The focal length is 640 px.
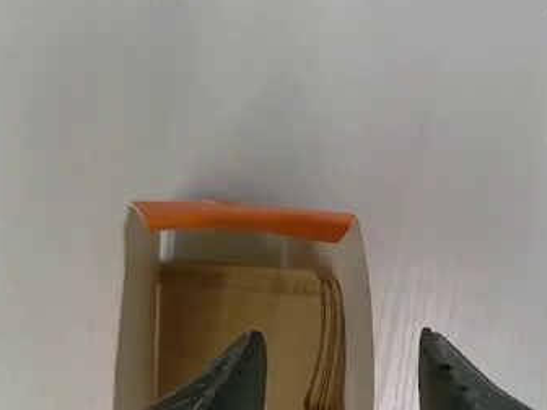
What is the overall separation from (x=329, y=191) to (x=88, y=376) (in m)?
0.129

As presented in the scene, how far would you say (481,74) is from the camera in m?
0.279

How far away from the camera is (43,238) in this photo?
0.279m

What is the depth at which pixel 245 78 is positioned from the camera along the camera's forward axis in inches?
11.06

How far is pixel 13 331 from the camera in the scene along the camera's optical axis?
278 mm

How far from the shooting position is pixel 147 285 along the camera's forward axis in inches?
10.57

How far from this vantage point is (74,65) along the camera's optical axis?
0.282 meters

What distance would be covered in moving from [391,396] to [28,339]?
0.157m

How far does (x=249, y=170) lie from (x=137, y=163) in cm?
4.7

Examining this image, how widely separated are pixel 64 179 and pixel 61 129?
0.021 meters

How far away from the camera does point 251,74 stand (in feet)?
0.922

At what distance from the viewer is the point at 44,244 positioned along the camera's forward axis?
0.916ft

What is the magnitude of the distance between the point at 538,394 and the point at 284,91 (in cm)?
17.7

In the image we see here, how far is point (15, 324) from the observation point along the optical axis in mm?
278

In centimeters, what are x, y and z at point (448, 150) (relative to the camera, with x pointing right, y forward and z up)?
(7.8, 27.8, 2.4)

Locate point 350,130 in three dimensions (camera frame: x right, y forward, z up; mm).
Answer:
(34, 279, 32)

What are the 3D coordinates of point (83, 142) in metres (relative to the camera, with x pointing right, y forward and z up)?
(-0.078, 0.281, 0.025)

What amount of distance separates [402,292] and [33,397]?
163 millimetres
